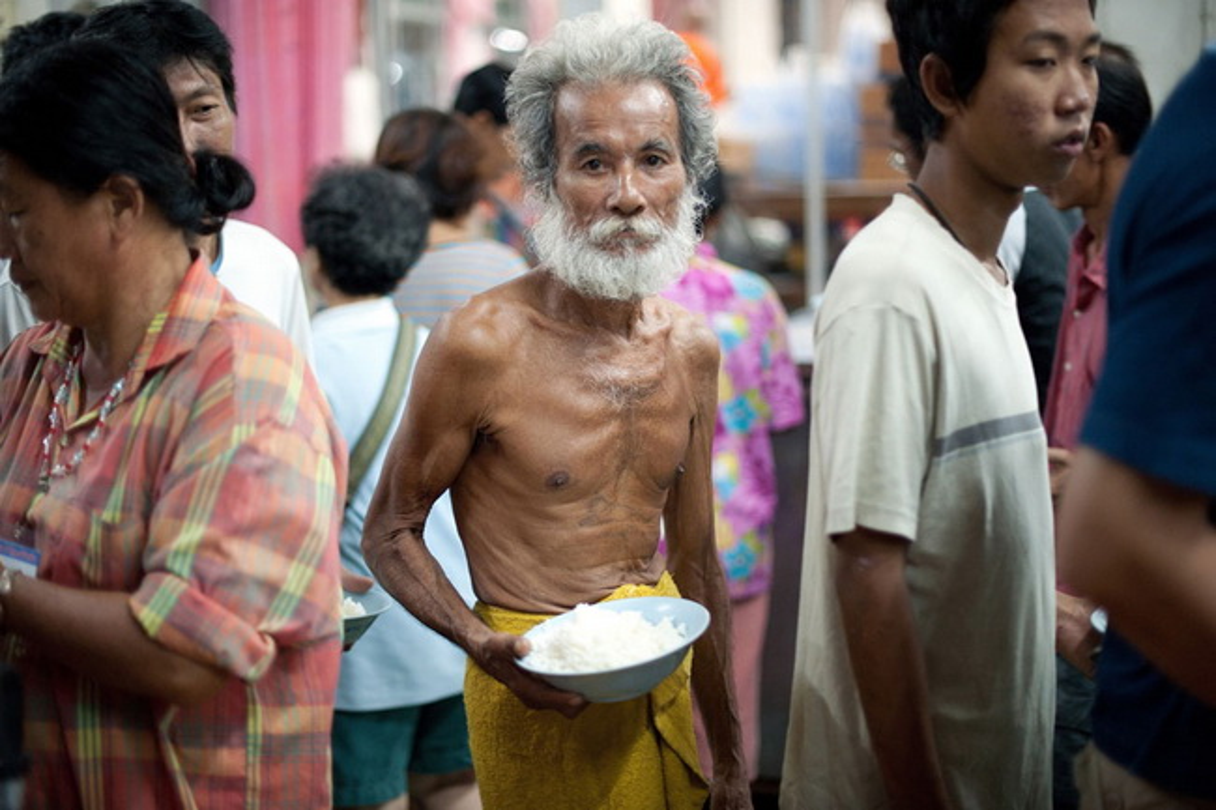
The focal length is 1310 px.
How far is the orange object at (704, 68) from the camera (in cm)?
685.2
